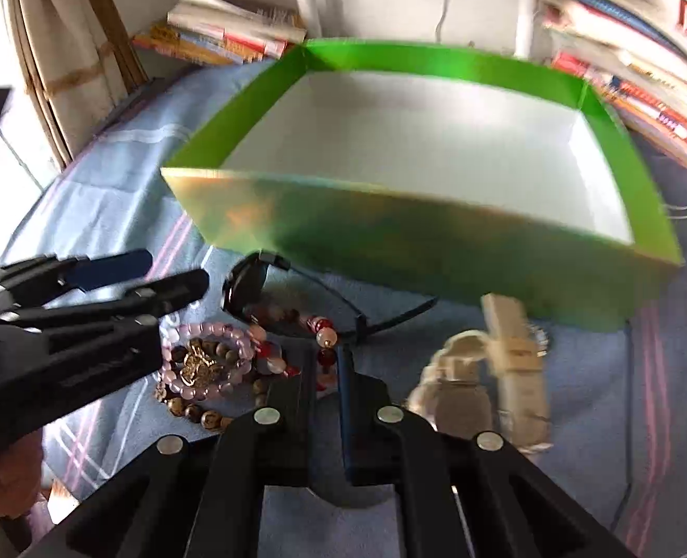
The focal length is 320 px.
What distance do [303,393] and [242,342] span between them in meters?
0.09

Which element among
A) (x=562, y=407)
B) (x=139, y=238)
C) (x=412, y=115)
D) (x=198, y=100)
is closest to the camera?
(x=562, y=407)

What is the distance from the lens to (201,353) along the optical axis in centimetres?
16.4

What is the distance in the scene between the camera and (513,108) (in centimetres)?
23.5

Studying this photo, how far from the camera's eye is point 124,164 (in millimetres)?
312

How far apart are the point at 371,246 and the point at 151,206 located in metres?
0.22

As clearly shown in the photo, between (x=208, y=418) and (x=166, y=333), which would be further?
(x=166, y=333)

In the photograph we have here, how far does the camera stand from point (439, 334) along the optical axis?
0.16 meters

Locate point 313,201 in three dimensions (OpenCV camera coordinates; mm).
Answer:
(-13, -33, 136)

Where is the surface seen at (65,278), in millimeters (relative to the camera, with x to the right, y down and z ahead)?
(-150, 1, 126)

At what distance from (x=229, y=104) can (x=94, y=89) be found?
39.9cm

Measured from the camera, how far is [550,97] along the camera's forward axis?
209 mm

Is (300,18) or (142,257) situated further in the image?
(300,18)

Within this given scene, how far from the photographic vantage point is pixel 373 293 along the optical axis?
0.598 feet

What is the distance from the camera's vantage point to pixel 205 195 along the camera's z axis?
0.516 ft

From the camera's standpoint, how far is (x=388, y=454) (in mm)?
68

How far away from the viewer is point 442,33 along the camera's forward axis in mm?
416

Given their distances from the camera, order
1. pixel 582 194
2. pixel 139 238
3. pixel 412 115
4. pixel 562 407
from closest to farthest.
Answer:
pixel 562 407 < pixel 582 194 < pixel 139 238 < pixel 412 115

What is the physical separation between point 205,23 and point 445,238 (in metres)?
0.48

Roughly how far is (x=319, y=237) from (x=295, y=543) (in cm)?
15.4

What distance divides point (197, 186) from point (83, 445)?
191 mm

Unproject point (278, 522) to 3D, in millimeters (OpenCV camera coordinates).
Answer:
(-30, 118, 120)
